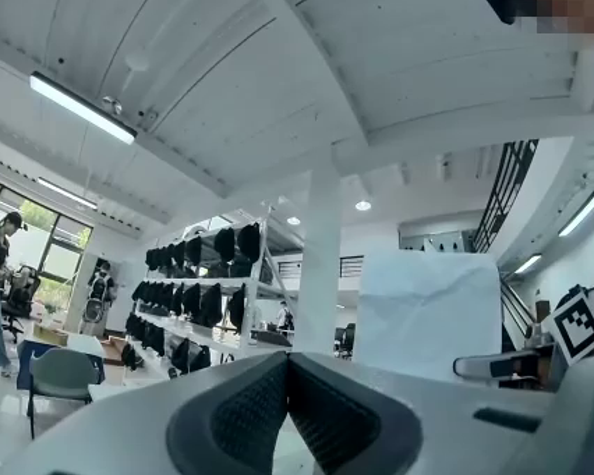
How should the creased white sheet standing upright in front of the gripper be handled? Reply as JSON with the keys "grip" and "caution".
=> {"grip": "pinch lightly near an edge", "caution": "avoid creasing or tearing it further"}
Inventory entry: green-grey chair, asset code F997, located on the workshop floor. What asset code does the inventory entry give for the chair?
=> The chair's asset code is F997.
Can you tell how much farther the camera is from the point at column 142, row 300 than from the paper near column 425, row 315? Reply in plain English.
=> 1.64 meters farther.
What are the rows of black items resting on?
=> A white multi-level rack
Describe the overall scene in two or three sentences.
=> The view looks up from a gripper into a bright, white industrial-style room with a beamed ceiling and strip lights. White racks hold rows of black items, and chairs and windows are visible to the left. A railing runs along an upper level on the right.
